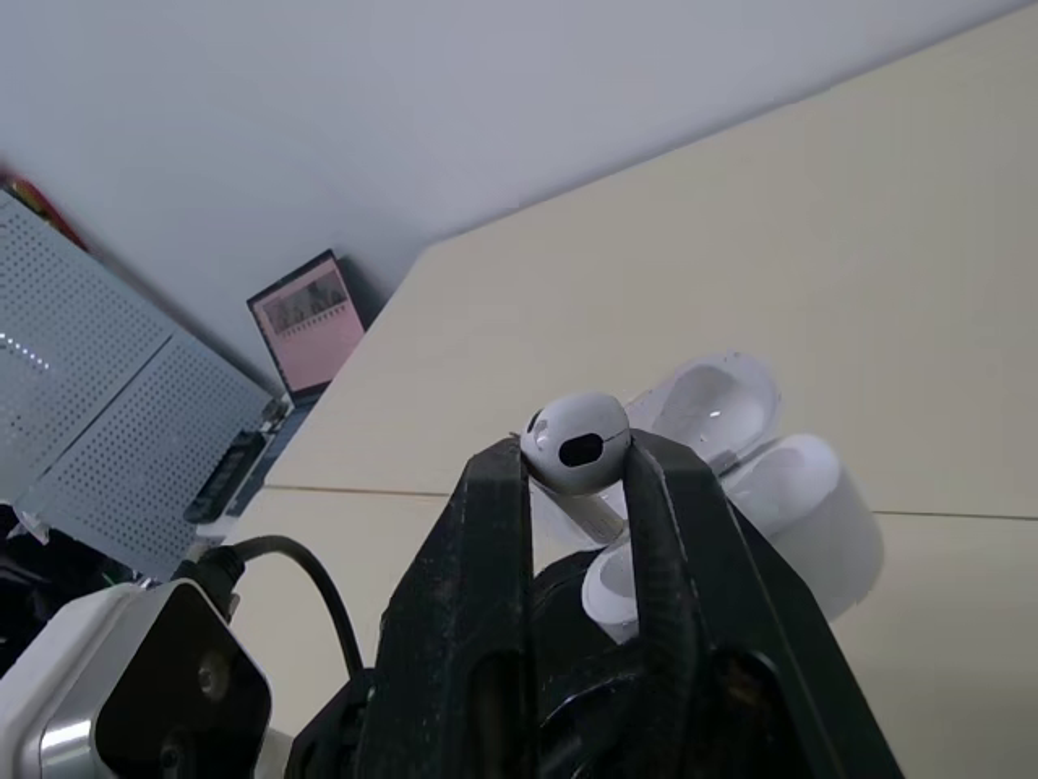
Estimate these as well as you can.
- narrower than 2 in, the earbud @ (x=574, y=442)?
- Yes
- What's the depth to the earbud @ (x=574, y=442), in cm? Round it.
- About 9 cm from the camera.
